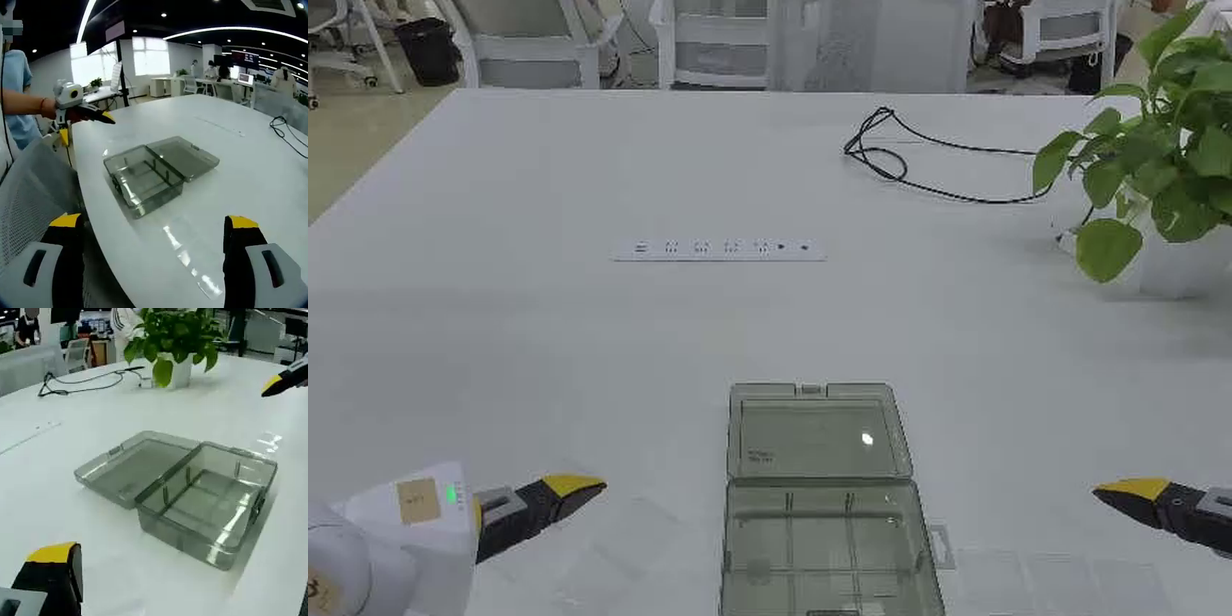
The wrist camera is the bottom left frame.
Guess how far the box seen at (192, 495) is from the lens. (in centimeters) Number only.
29.7
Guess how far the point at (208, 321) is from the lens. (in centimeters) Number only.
62.5
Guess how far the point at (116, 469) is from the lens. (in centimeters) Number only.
31.8
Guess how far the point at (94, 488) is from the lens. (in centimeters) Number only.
27.8
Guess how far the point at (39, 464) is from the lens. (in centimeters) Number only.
38.0
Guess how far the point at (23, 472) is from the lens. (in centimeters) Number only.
35.9
